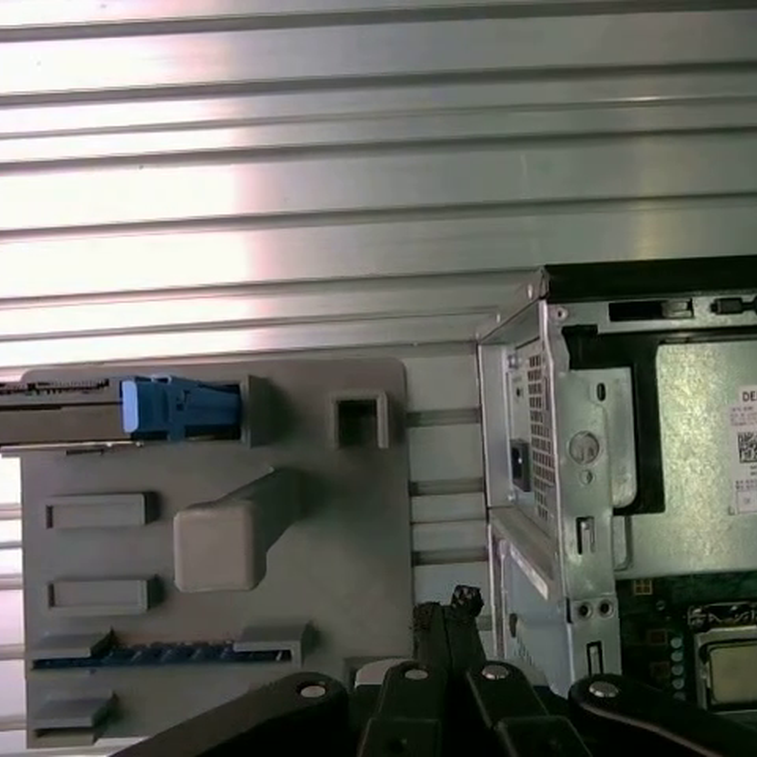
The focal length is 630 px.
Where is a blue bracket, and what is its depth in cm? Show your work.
Location: (174, 409)
Edges: (181, 379), (181, 439)
Apparent size = 439 − 379 = 60 px
True size ≈ 2.3 cm
Distance from the camera = focal length × true size / apparent size = 630 × 2.3 / 60 = 24.1 cm
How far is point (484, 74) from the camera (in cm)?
36.5
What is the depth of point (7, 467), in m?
0.355
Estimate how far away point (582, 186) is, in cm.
36.5
